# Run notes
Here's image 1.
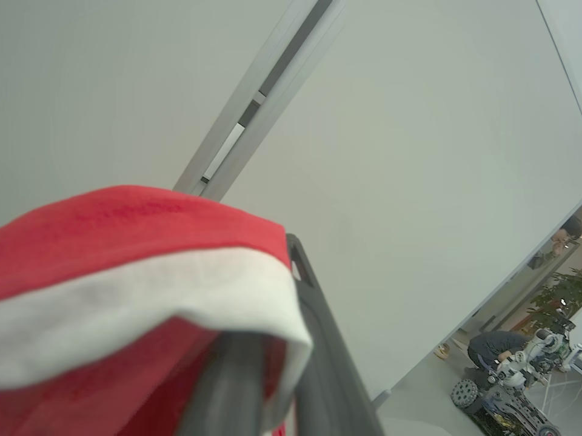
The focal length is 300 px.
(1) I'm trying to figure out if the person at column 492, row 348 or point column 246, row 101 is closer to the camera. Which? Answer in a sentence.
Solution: Point column 246, row 101 is closer.
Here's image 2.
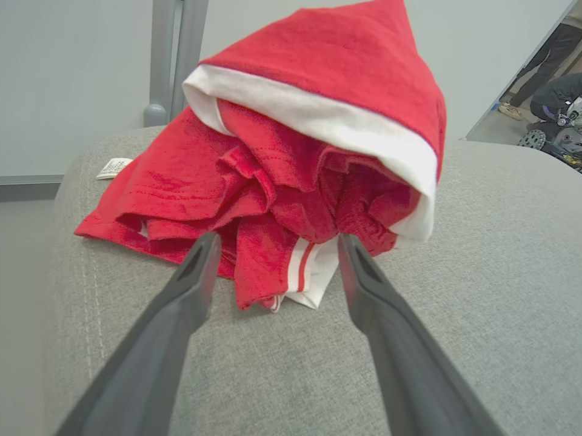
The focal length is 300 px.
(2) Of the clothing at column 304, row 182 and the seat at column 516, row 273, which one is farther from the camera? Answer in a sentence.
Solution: The more distant is the seat.
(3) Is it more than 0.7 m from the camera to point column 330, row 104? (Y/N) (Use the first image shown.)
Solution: N.
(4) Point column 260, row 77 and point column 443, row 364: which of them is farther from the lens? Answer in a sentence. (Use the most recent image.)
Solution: I'd go with point column 260, row 77.
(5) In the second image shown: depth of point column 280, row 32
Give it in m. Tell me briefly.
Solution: Roughly 0.144 m.
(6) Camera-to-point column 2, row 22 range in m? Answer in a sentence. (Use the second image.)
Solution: It's roughly 0.342 m from the lens.
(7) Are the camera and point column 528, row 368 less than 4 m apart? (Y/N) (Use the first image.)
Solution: Y.
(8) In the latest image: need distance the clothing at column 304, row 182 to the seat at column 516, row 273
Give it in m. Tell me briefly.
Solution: Close to 0.249 m.
